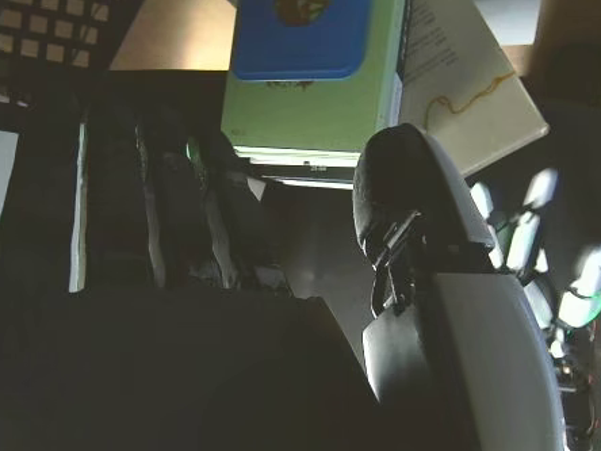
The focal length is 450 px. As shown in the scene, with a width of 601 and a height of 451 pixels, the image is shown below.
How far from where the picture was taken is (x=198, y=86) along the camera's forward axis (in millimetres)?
946

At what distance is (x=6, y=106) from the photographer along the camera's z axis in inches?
14.72

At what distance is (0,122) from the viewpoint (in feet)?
1.22

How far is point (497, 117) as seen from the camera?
1.602 ft

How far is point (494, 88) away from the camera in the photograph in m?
0.49

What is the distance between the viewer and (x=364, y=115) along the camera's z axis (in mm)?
451

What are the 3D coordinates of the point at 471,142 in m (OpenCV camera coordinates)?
(0.181, -0.086, 0.498)

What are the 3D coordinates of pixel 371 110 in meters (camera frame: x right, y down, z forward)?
(0.067, -0.109, 0.448)

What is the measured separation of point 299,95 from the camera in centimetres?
47.9

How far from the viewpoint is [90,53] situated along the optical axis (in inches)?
15.31

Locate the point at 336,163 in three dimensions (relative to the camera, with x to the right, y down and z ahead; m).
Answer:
(0.040, -0.070, 0.527)

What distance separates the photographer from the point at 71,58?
38.5 centimetres
